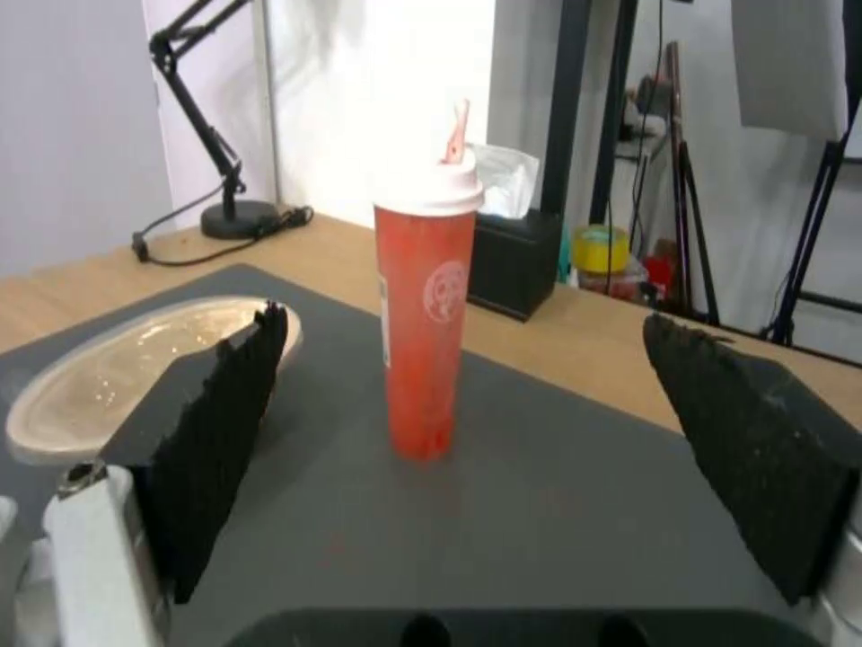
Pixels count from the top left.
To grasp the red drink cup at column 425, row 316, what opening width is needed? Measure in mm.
68 mm
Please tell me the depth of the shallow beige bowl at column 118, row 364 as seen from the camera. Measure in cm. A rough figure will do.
37 cm
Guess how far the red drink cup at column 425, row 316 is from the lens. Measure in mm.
329 mm
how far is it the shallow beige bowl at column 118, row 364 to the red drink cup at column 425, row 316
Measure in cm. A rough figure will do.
27 cm
